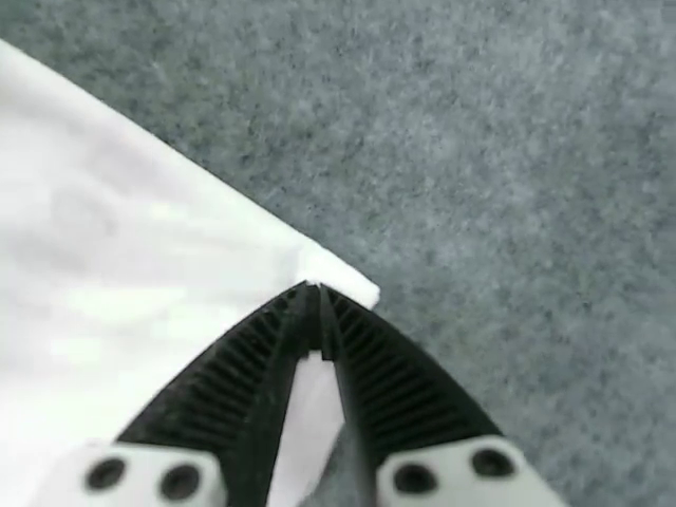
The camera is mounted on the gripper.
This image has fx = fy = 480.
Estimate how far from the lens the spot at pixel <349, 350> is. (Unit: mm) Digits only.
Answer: 107
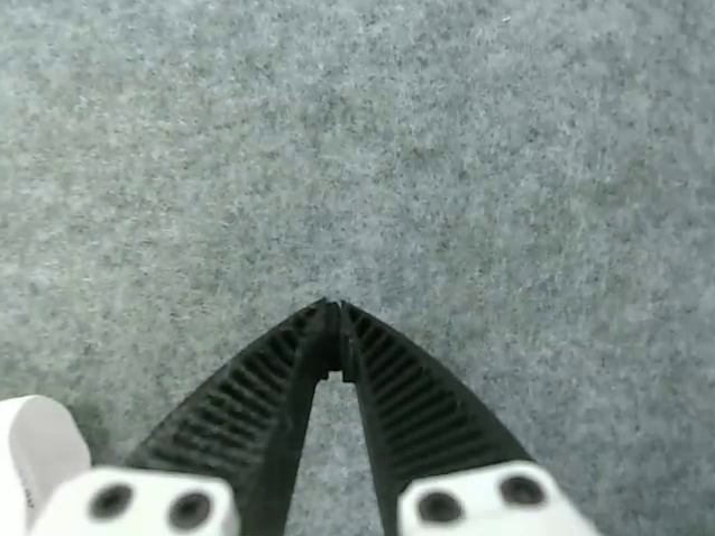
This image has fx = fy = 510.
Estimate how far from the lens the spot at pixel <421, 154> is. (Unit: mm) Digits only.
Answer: 154
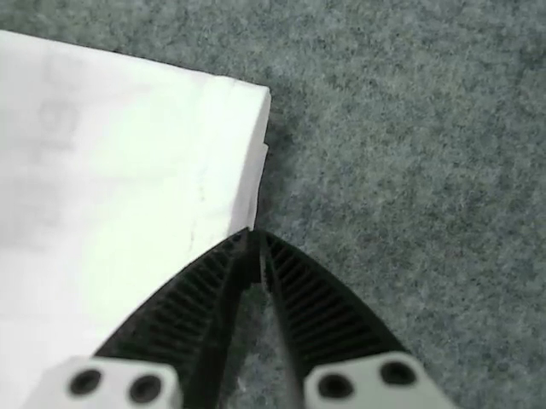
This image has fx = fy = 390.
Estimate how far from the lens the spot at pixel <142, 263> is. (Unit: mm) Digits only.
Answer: 140
